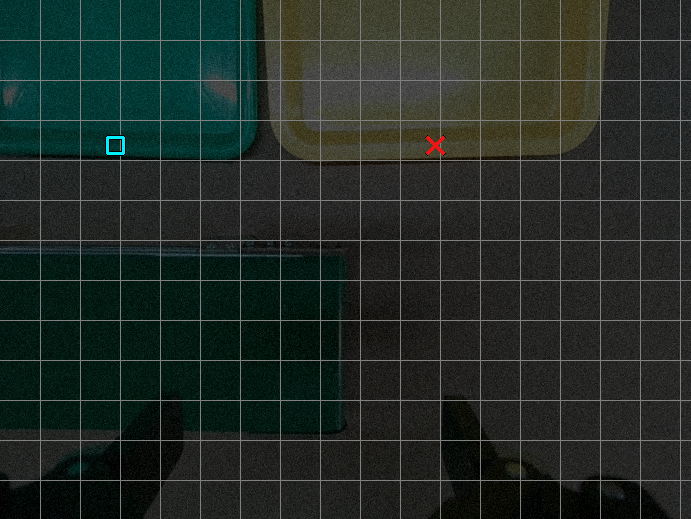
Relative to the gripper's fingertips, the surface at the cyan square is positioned 0.18 metres to the left, 0.12 metres up and 0.22 metres forward.
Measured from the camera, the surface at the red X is 0.36 metres away.
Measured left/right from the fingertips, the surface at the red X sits 0.09 metres to the right.
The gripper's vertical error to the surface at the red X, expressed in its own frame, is 0.12 metres up.
